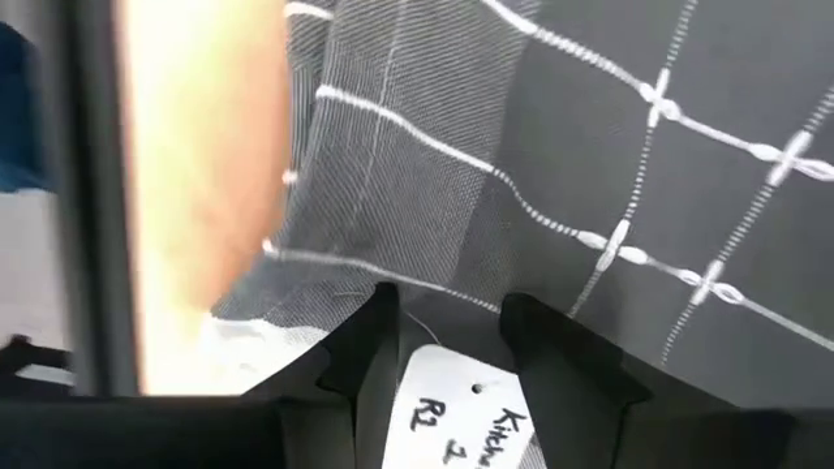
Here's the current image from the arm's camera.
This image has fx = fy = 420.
Query: What's the left/right, up/down, in/out move that gets the jaws onto the towel at (430, 293) in centimeters?
Result: Left: 0.8 centimeters / up: 0.6 centimeters / back: 0.4 centimeters.
